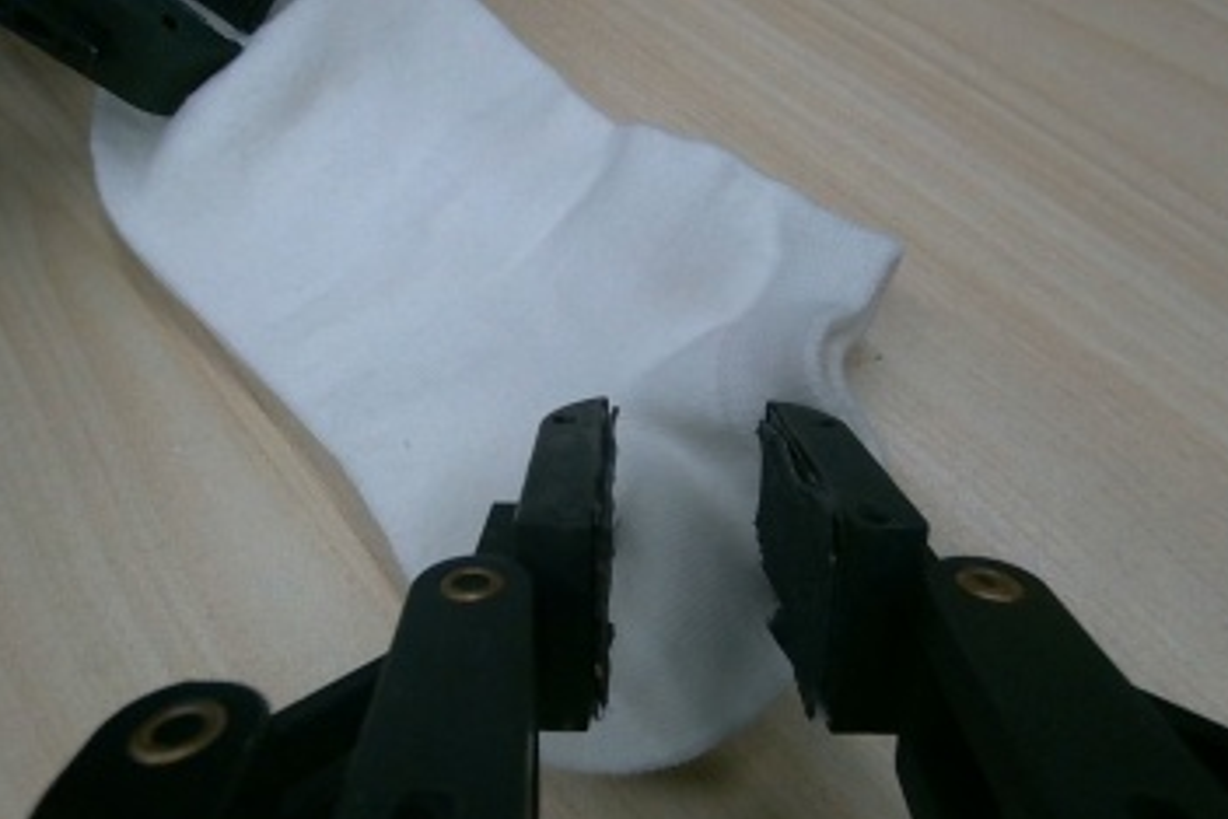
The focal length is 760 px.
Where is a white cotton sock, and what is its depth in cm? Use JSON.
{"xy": [467, 257], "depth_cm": 13.2}
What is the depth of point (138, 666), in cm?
12.1
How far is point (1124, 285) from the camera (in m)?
0.13
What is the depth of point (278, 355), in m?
0.13
